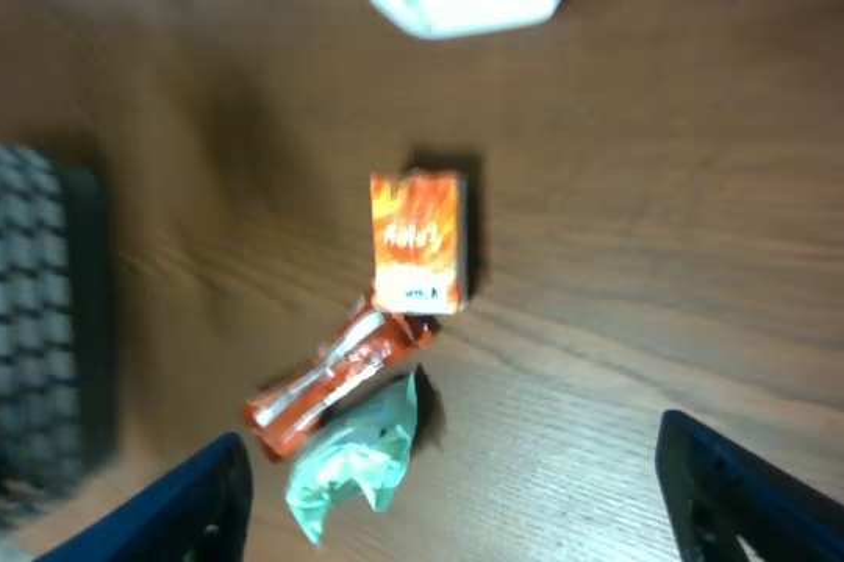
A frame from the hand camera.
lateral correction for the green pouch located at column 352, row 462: left
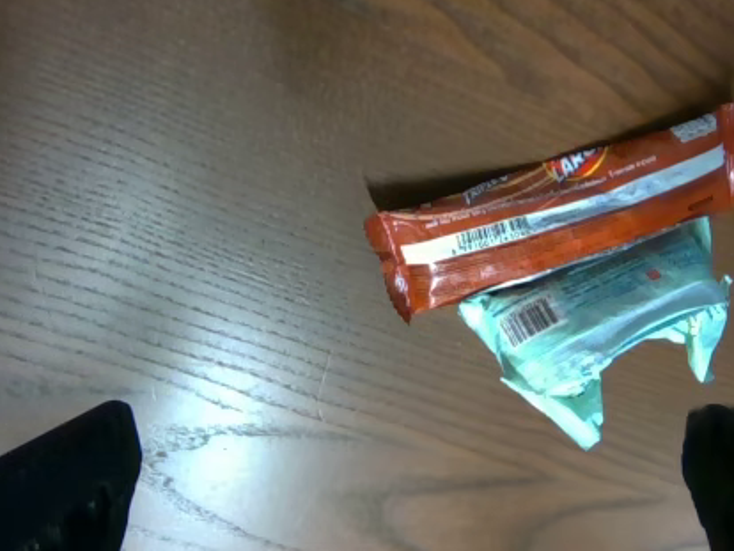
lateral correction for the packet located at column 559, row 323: right
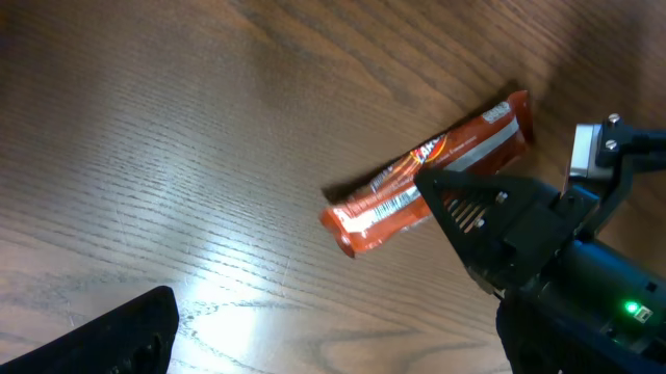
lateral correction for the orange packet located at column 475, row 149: right
